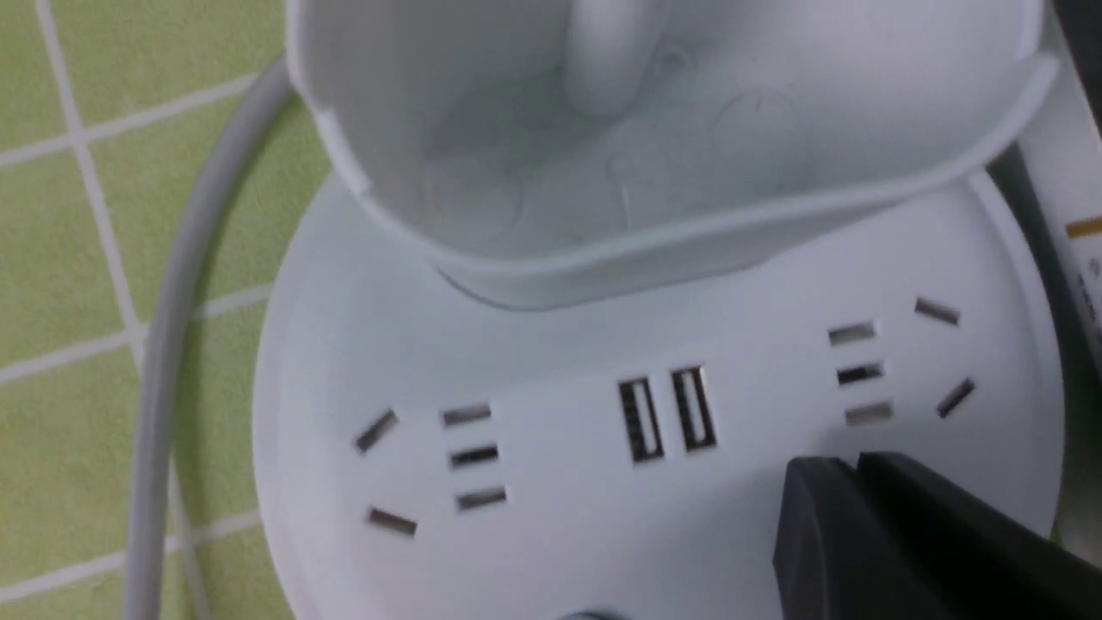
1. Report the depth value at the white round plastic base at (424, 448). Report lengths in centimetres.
~11.1 cm
